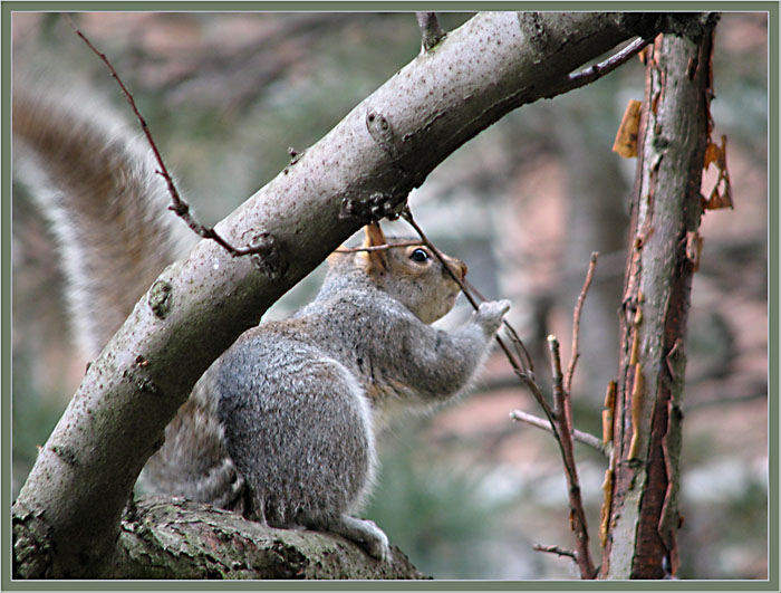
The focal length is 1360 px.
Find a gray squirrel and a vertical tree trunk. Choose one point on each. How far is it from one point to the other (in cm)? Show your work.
Gray squirrel: at (273, 370), depth ~ 77.6 cm
Vertical tree trunk: at (659, 313), depth ~ 78.7 cm
Gap across the image ~ 22.4 cm
Depth gap = 78.7 - 77.6 = 1.1 cm
Distance = sqrt(gap across the image**2 + depth gap**2) = sqrt(22.4**2 + 1.1**2) = 22.4 cm
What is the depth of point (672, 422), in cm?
78.0
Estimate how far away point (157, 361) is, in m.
0.587
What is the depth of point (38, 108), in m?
0.683
